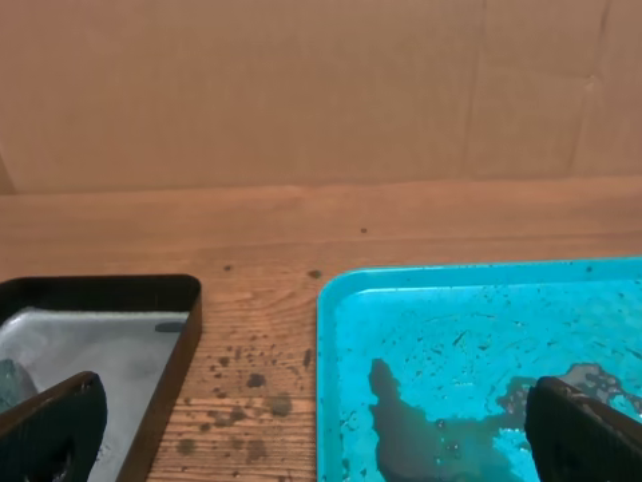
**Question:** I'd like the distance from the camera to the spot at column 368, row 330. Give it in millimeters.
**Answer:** 346 mm

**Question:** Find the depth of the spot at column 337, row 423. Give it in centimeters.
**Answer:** 27 cm

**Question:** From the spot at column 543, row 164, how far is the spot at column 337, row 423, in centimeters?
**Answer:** 49 cm

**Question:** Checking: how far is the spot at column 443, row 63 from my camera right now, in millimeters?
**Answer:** 534 mm

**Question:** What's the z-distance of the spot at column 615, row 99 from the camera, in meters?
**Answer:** 0.55 m

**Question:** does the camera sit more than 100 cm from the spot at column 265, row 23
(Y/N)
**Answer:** N

